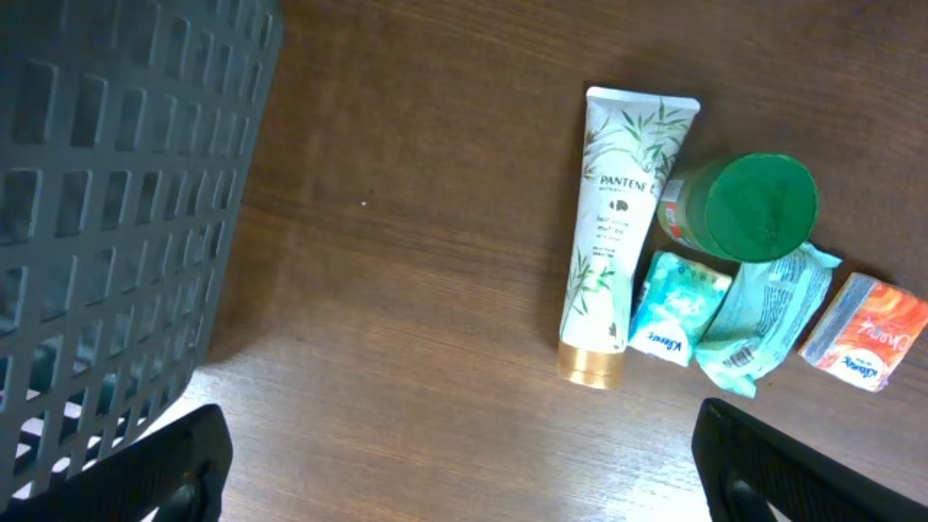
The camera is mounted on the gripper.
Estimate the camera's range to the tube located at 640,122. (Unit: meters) 0.327
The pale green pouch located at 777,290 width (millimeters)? 57
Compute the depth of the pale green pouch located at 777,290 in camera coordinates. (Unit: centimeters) 33.7
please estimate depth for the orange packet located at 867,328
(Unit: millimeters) 316
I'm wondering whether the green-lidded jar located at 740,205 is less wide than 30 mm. No
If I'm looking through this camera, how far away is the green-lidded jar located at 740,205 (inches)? 10.8
